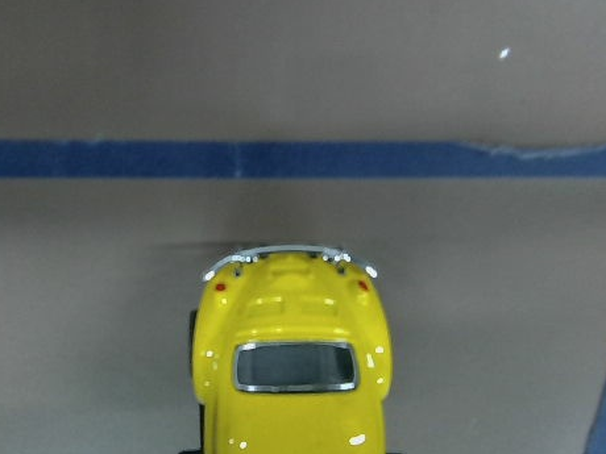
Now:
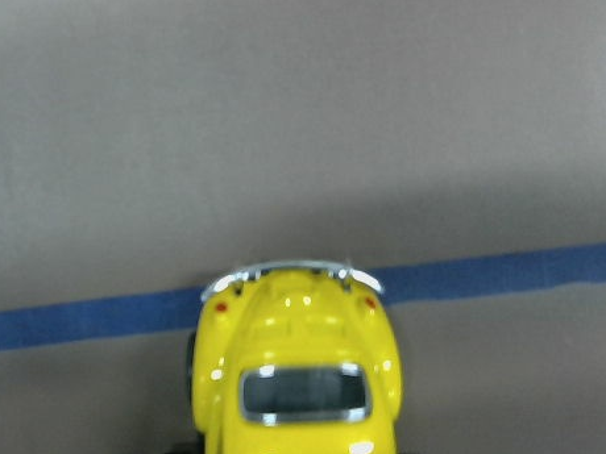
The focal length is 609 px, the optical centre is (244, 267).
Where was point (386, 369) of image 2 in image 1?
moved
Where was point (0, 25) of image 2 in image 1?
out of view
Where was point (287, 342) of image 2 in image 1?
moved
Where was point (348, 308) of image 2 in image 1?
moved
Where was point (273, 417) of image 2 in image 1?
moved
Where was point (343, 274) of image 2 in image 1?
moved
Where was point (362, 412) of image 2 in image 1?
moved
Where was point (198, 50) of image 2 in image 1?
out of view
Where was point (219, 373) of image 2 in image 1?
moved
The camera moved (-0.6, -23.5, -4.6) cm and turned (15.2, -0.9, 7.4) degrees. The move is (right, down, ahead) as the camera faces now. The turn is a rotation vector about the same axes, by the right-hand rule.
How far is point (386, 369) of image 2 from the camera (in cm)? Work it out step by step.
Same point in image 1: it moved, so can't triangulate
Estimated depth ≈ 14.2 cm
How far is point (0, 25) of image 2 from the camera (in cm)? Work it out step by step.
Same point in image 1: out of view, so can't triangulate
Estimated depth ≈ 16.4 cm
